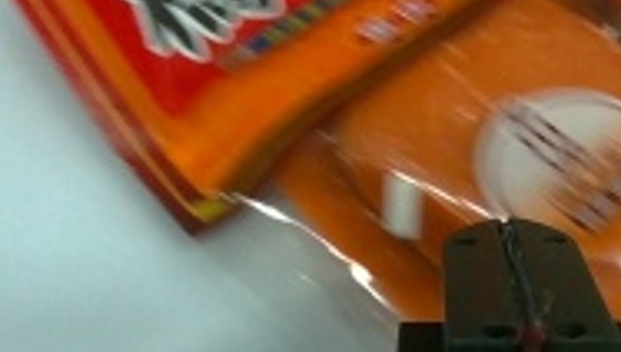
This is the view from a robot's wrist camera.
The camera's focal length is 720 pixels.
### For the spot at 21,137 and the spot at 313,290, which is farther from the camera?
the spot at 21,137

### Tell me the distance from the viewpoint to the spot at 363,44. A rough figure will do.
about 15cm

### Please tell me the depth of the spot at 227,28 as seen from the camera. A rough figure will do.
about 16cm

